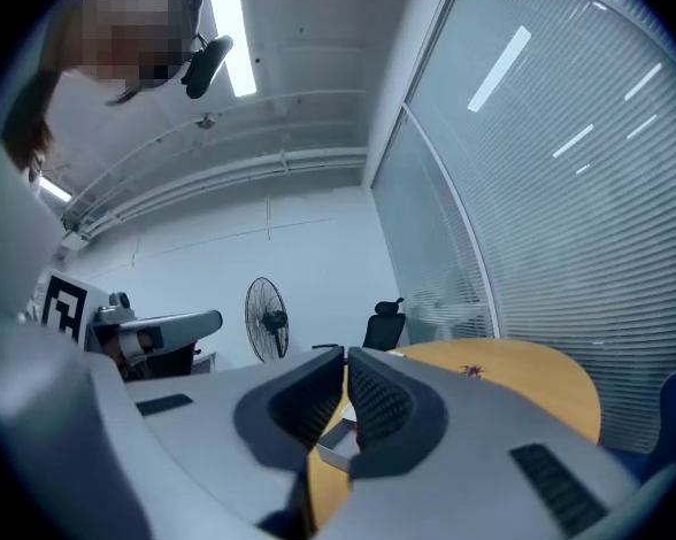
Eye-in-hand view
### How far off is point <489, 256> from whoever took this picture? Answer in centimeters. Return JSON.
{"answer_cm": 65.9}

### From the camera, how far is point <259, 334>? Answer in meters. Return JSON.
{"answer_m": 1.560}

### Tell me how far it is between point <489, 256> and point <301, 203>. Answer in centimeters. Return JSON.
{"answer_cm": 210.0}

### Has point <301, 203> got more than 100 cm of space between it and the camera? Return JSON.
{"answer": true}

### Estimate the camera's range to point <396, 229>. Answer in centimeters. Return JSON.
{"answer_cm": 158.4}

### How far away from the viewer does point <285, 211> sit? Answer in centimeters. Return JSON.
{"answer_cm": 215.2}

